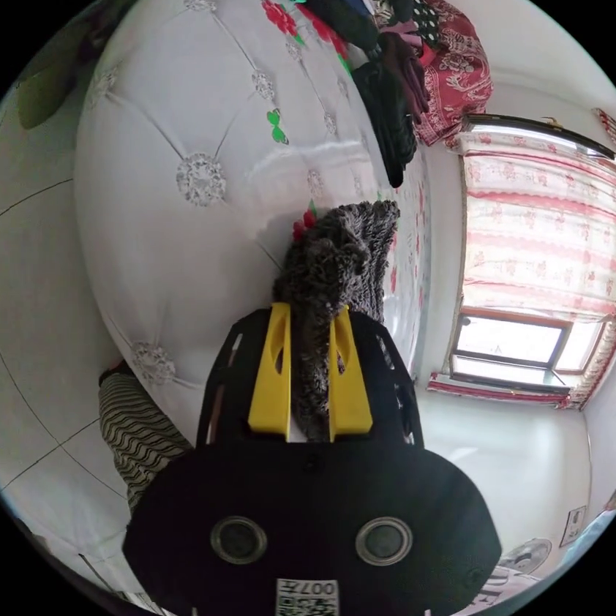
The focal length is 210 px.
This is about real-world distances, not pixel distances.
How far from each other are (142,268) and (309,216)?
0.180 meters

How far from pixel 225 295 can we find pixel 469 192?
220.3 centimetres

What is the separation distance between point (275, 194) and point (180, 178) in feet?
0.305

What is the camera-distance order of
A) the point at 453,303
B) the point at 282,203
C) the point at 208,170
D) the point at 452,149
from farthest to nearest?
1. the point at 453,303
2. the point at 452,149
3. the point at 282,203
4. the point at 208,170

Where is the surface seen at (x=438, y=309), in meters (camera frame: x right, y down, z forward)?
(1.392, 0.016, 1.935)

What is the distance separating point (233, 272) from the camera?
0.153 metres

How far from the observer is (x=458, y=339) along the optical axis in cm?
218.5

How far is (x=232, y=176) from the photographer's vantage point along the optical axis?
0.133 m

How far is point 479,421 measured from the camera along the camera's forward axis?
5.427ft

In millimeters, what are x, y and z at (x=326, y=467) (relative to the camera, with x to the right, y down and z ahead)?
(5, 43, 46)

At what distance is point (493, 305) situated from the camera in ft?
5.523

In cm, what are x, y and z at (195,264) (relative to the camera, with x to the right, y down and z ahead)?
(-7.6, -2.9, 12.6)

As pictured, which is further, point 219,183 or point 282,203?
point 282,203

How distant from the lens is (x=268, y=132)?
0.490ft

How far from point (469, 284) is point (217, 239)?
2391 mm

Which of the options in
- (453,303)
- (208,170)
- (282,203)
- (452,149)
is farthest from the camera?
(453,303)

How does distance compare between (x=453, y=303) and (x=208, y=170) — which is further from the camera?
(x=453, y=303)

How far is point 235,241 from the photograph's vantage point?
14.9 centimetres

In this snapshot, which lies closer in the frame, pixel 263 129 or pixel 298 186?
pixel 263 129

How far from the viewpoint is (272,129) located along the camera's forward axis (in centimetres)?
15.3

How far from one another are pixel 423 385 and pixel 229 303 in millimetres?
2947

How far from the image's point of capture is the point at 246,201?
150 millimetres

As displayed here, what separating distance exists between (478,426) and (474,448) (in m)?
0.310
